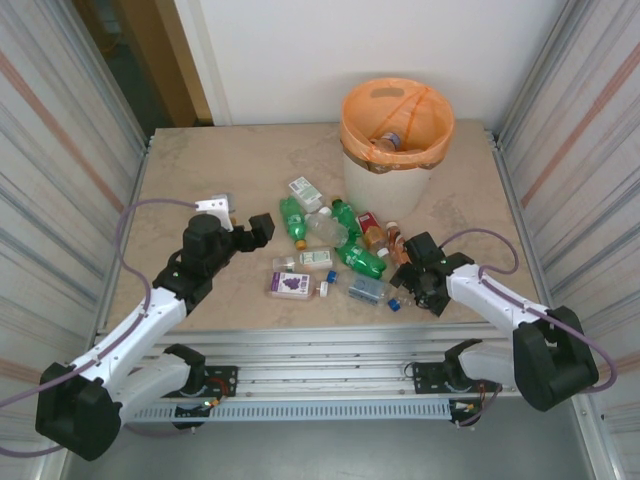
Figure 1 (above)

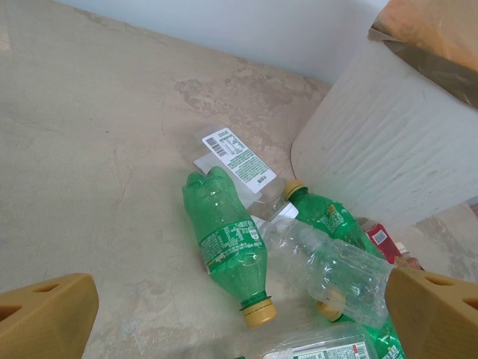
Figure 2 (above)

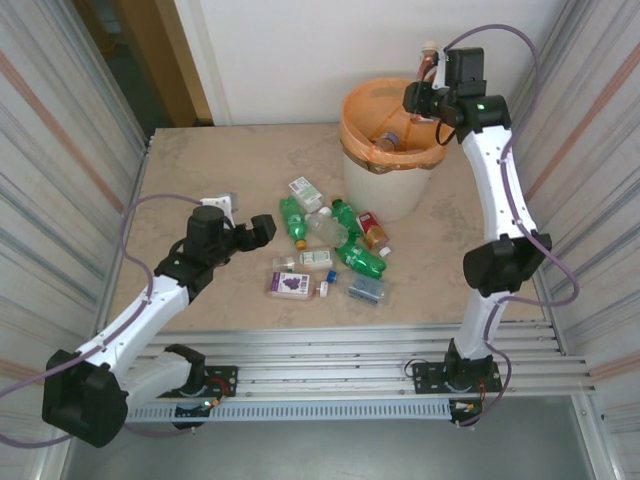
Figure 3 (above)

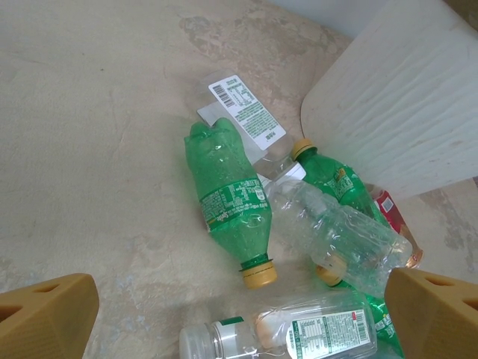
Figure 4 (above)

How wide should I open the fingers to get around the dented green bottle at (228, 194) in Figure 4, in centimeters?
About 5.9 centimeters

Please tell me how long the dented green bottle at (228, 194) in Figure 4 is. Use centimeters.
About 15.3 centimeters

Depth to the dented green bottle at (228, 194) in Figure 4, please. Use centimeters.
About 25.1 centimeters

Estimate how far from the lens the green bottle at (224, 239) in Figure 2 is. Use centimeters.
About 26.9 centimeters

